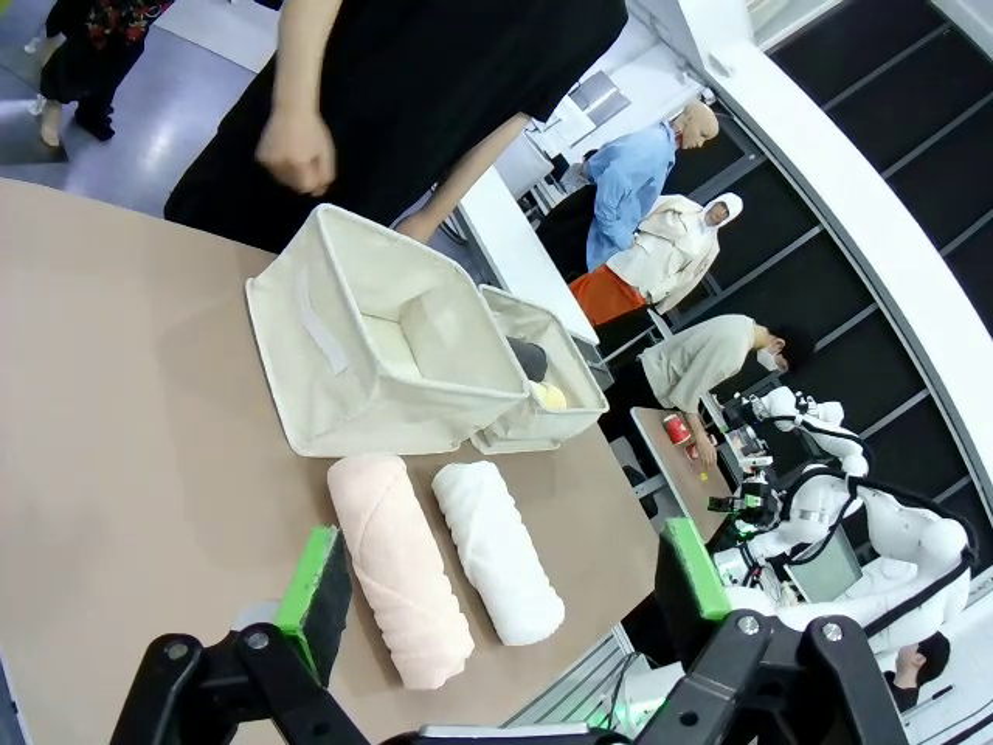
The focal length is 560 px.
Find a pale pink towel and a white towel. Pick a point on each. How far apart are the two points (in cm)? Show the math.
Pale pink towel: pixel (397, 565), depth ≈ 45.2 cm
White towel: pixel (498, 554), depth ≈ 57.7 cm
Offset across the image ≈ 9.0 cm
Depth offset = 57.7 − 45.2 = 12.5 cm
Total distance = √(offset across the image² + depth offset²) = √(9.0² + 12.5²) = 15.4 cm
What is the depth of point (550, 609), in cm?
56.1
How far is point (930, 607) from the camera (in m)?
0.669
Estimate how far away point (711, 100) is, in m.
3.728
